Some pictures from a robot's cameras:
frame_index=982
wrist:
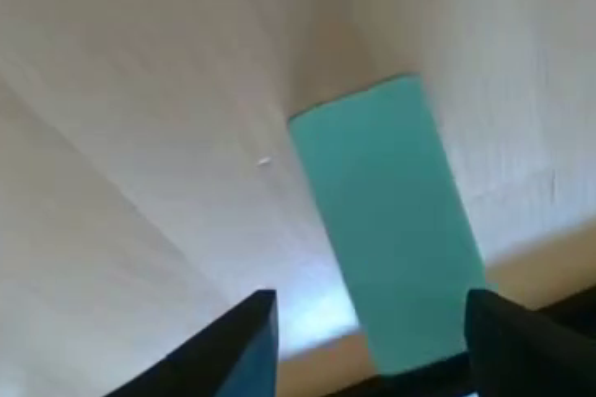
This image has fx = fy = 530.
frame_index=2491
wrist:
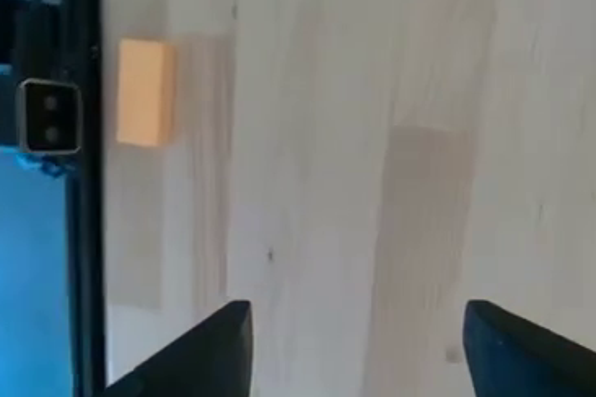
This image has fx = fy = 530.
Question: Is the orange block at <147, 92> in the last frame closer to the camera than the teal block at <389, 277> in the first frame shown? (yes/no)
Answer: No.

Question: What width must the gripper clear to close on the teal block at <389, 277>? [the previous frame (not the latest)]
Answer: 2.9cm.

